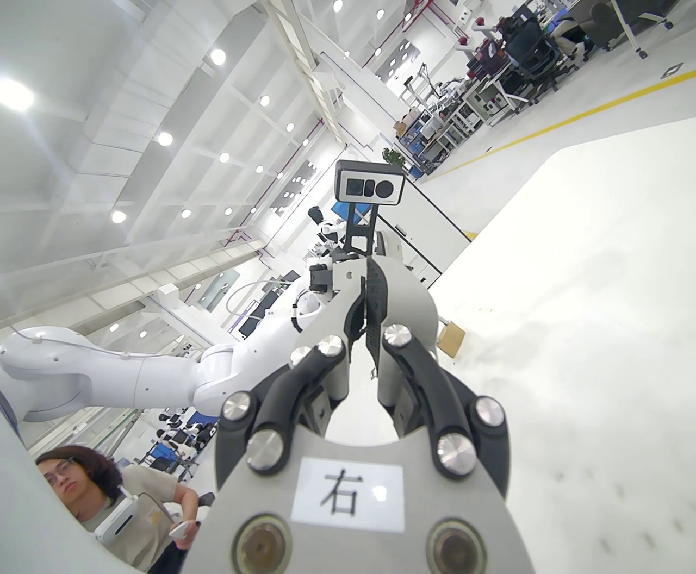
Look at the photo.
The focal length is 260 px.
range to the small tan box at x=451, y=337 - 393 mm.
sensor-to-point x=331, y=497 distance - 56 mm.
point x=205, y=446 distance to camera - 4595 mm.
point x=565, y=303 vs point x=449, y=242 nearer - Point x=565, y=303.
